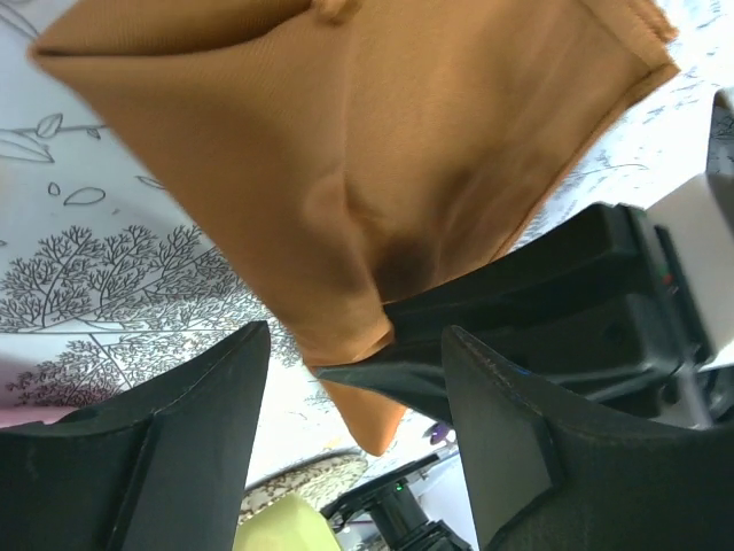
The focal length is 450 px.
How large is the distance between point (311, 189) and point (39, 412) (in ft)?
0.366

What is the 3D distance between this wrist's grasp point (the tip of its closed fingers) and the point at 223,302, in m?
0.047

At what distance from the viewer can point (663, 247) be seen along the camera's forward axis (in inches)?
5.92

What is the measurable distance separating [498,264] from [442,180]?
38mm

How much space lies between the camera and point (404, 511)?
0.554m

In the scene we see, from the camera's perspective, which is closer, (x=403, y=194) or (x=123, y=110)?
(x=123, y=110)

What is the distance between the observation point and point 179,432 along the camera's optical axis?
78mm

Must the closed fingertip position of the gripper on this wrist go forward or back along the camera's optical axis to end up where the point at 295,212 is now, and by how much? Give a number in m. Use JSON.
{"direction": "back", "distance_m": 0.026}

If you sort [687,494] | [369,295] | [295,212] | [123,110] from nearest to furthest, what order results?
[687,494], [123,110], [295,212], [369,295]

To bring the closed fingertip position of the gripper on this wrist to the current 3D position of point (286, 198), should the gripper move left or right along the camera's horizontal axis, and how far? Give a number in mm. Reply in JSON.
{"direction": "left", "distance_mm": 18}

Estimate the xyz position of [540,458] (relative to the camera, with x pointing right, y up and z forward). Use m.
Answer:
(0.029, -0.028, 0.070)

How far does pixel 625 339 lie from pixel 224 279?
12.4 centimetres

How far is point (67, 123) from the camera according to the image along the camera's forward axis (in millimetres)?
91

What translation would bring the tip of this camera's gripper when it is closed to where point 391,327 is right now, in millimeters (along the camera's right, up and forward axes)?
(15, -1, 28)

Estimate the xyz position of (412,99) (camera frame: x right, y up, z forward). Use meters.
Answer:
(0.016, 0.054, 0.135)

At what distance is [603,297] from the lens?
146mm

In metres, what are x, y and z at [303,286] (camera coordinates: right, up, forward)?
(-0.017, -0.002, 0.143)

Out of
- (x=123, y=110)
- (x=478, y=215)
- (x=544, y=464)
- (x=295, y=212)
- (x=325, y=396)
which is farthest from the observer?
(x=325, y=396)

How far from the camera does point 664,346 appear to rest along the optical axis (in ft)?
0.416

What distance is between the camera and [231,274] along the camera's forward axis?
14.8cm

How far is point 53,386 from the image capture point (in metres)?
0.140

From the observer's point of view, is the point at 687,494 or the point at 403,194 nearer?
the point at 687,494

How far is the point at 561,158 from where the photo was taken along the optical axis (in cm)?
19.7

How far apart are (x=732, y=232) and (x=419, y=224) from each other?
103 millimetres

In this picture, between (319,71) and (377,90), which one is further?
(377,90)

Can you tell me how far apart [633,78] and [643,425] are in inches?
6.30

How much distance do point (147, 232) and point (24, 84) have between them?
44mm
